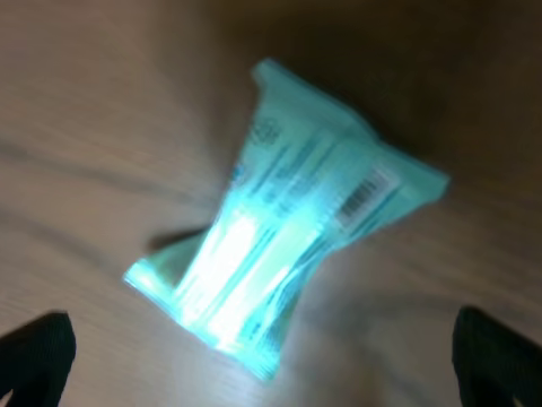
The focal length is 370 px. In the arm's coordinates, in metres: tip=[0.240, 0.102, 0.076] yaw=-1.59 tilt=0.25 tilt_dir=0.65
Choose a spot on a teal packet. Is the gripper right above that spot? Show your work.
Teal packet: at (325, 184)
Going straight down, the gripper lands at: (264, 256)
Error right in the image ≈ 0.021 m
Error up in the image ≈ 0.029 m
Image right, in the arm's axes = (cos(yaw), sin(yaw)) = (cos(-1.59), sin(-1.59)) = (-0.019, -1.000)
Image up, in the arm's axes = (-sin(yaw), cos(yaw)) = (1.000, -0.019)
Move = error right × image right + error up × image up = 0.021 × (-0.019, -1.000) + 0.029 × (1.000, -0.019) = (0.029, -0.022) m
Goal = tip + move = (0.240, 0.102) + (0.029, -0.022) = (0.269, 0.080) m
Distance to move = √(0.029² + (-0.022)²) = 0.036 m
Lined up (within 0.02 m)? 0.036 ≥ 0.02, so no
